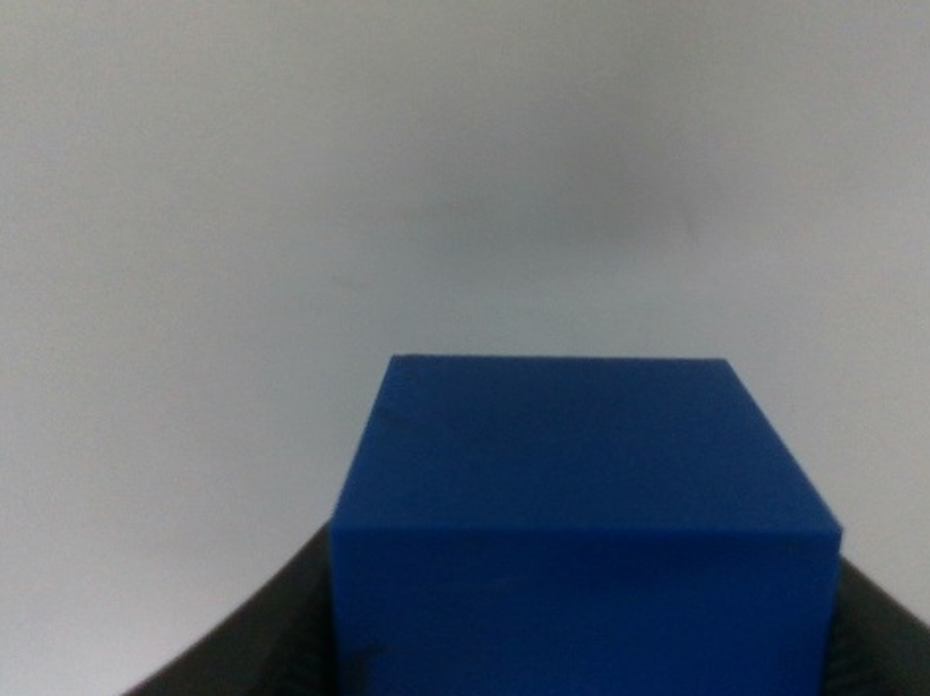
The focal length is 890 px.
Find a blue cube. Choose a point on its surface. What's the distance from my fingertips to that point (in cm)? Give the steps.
Where the fingertips would meet: at (556, 597), depth ≈ 11.9 cm
Blue cube: at (586, 533), depth ≈ 9.1 cm
Ahead = object depth - fingertip depth = 9.1 - 11.9 = -2.8 cm
Right of the fingertips ≈ 0.1 cm
Down from the fingertips ≈ -1.4 cm
Distance = sqrt(ahead^2 + right^2 + down^2) = sqrt((-2.8)^2 + 0.1^2 + (-1.4)^2) = 3.1 cm
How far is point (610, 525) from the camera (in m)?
0.09
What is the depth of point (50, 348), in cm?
18.8
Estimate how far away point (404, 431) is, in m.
0.11
